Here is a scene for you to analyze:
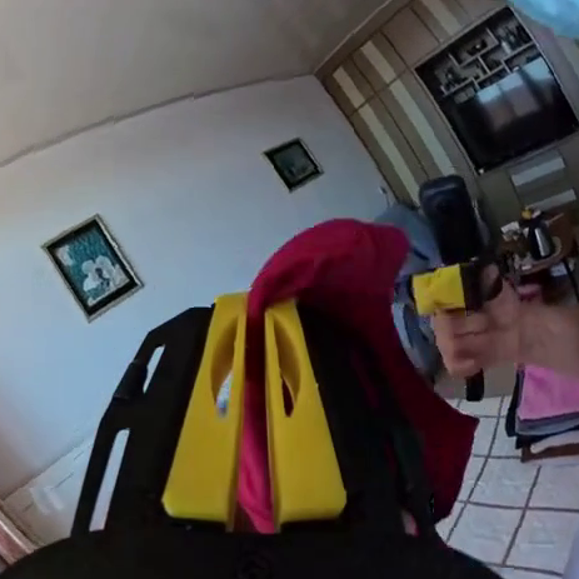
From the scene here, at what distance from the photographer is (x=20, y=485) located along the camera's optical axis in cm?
203.5

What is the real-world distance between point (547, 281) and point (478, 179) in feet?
7.392

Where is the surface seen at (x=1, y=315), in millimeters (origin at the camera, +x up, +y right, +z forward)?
(-211, -2381, 2287)

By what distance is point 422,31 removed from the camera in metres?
4.099

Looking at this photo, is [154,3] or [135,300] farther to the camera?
[135,300]

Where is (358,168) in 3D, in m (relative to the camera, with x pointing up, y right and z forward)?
(1.873, 1.101, 5.286)

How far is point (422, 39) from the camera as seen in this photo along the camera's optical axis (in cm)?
416.3

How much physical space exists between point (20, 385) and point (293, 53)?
5071 millimetres

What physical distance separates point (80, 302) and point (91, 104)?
75.15 inches

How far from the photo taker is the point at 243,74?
4.079 metres

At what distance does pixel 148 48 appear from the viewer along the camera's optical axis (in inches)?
100.14

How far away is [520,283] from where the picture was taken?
9.674 feet

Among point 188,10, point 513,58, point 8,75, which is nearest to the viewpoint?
point 8,75

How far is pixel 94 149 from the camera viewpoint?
3.060 m

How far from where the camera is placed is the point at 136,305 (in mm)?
2993

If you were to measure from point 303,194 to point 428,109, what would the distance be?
2.414m

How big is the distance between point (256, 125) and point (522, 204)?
3.843 metres

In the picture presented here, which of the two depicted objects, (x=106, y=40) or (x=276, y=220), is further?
(x=276, y=220)

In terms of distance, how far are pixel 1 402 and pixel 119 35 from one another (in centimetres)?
316.1

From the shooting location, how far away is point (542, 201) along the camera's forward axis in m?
4.179

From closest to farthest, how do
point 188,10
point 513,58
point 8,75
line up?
point 8,75, point 188,10, point 513,58

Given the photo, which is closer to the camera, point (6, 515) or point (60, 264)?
point (6, 515)

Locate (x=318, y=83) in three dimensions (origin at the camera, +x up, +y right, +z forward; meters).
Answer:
(3.442, 0.570, 5.349)
